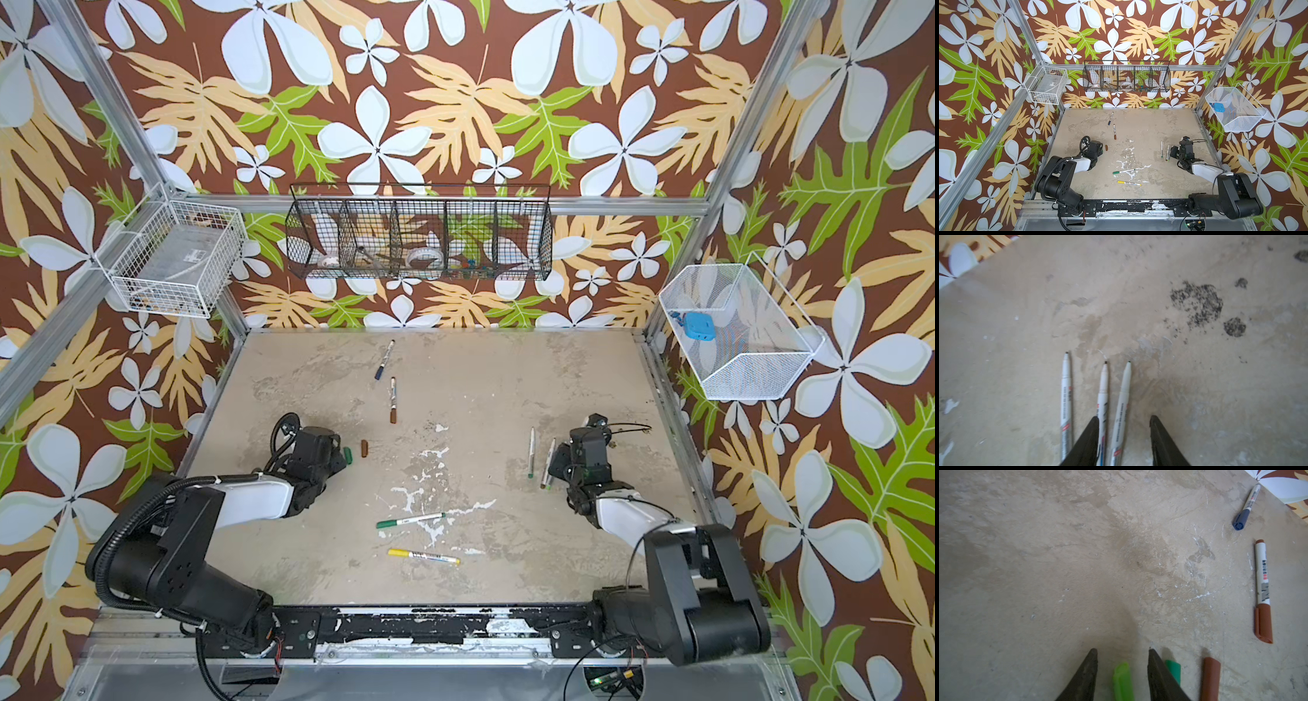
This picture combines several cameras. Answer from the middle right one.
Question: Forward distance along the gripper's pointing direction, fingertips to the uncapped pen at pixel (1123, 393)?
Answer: 4.0 centimetres.

